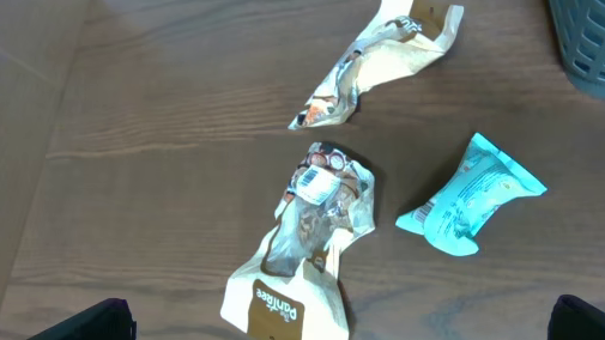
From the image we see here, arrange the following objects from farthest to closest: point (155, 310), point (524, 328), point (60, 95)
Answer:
point (60, 95) > point (155, 310) > point (524, 328)

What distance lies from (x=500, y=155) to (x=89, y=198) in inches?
21.29

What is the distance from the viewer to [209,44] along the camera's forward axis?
599 mm

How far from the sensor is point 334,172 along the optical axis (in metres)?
0.421

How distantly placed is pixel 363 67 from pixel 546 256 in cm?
27.1

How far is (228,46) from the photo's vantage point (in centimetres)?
58.4

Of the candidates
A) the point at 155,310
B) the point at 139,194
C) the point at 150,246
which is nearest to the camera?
the point at 155,310

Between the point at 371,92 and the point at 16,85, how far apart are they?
0.536 meters

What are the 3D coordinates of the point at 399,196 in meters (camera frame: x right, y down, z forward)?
(0.105, 0.029, 0.416)

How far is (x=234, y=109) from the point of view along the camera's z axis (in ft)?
1.762

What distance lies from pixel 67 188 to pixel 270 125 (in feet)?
1.088

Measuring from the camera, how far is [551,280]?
0.340 m

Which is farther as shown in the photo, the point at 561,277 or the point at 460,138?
the point at 460,138

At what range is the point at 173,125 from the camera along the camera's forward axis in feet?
1.852

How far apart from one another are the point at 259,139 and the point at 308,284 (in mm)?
213

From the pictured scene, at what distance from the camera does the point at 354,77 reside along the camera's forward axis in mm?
443

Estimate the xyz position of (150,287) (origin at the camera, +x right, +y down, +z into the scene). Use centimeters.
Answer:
(-18.7, 14.6, 48.0)

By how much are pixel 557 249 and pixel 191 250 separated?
15.63 inches

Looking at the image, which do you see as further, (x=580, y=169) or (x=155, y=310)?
(x=155, y=310)

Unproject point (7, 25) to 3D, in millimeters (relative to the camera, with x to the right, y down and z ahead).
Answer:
(-443, -217, 604)

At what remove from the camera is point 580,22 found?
0.317 m

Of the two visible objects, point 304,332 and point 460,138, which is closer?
point 304,332

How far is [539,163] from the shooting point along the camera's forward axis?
1.246ft
